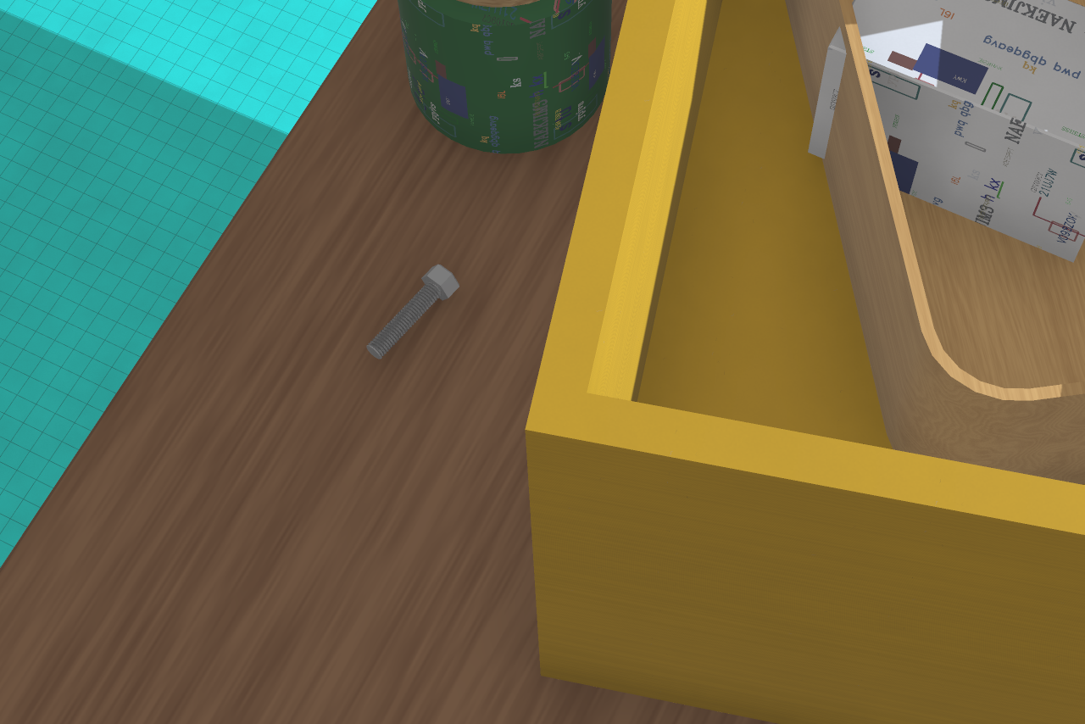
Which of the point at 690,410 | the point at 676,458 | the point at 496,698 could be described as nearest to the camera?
the point at 676,458

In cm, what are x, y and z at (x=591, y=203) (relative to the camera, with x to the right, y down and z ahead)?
(1.4, -4.5, 55.0)

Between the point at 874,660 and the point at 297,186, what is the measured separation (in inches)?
12.89

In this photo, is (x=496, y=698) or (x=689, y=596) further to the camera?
(x=496, y=698)

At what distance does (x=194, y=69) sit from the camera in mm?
1650

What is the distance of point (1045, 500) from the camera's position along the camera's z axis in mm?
508

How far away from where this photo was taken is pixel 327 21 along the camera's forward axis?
5.479 ft

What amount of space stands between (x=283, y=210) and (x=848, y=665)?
0.314m

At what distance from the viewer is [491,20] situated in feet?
2.395

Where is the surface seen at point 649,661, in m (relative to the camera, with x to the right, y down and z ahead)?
(0.037, 0.104, 0.675)

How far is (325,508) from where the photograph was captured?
29.45 inches

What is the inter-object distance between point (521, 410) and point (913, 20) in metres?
0.213

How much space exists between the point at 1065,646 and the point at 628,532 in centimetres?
13.4

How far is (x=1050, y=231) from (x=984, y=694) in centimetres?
22.0

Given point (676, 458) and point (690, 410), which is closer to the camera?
point (676, 458)

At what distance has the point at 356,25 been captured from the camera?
65.67 inches

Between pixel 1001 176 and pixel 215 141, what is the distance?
0.978 m

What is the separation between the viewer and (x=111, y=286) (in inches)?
61.39

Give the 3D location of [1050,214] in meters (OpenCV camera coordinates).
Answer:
(0.199, -0.058, 0.762)

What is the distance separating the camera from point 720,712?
0.710m

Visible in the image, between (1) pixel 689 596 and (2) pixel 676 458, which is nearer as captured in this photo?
(2) pixel 676 458

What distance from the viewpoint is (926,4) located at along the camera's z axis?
74.7 cm

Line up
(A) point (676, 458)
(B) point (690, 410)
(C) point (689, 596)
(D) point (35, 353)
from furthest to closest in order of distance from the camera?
(D) point (35, 353) > (B) point (690, 410) > (C) point (689, 596) > (A) point (676, 458)
